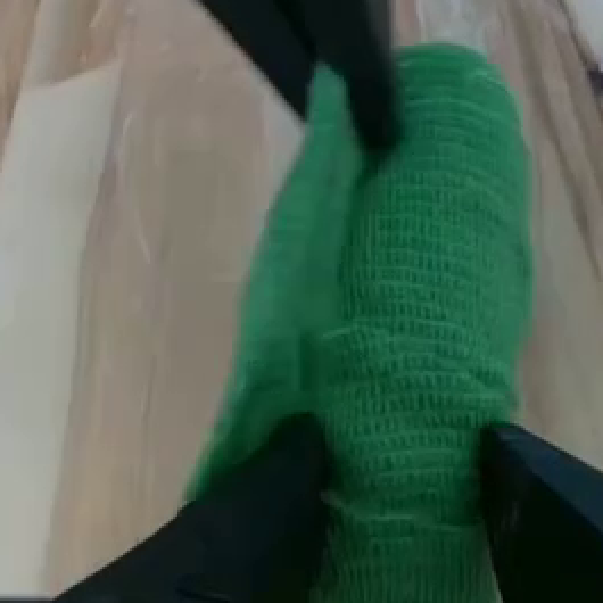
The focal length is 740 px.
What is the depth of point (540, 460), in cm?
8.9
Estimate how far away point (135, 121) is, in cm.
20.0
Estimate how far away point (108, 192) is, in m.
0.191
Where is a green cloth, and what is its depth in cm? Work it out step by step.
Location: (387, 292)
Edge pixels: (238, 342), (514, 374)
Apparent size = sqrt((514 - 238)**2 + (374 - 342)**2) = 278 px
True size ~ 4.1 cm
Distance = focal length * true size / apparent size = 740 * 4.1 / 278 = 10.9 cm
